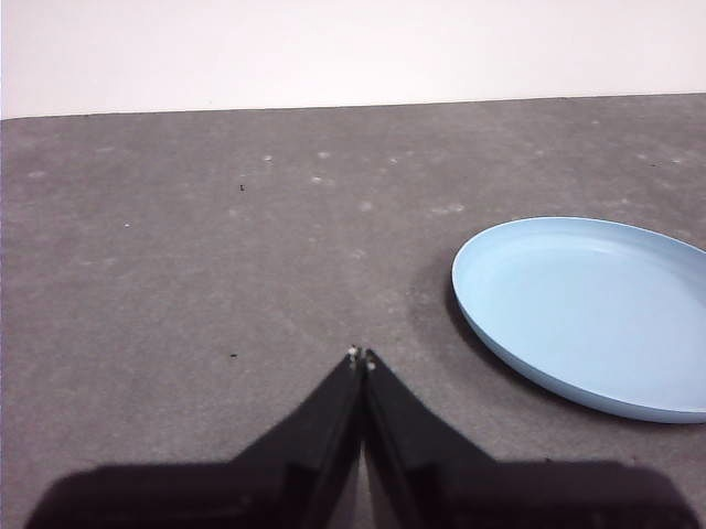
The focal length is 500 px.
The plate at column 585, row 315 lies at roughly 332mm from the camera.
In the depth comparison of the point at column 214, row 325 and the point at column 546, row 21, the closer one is the point at column 214, row 325.
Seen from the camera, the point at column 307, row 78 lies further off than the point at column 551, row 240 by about 325mm.
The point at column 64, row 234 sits 415mm from the camera.
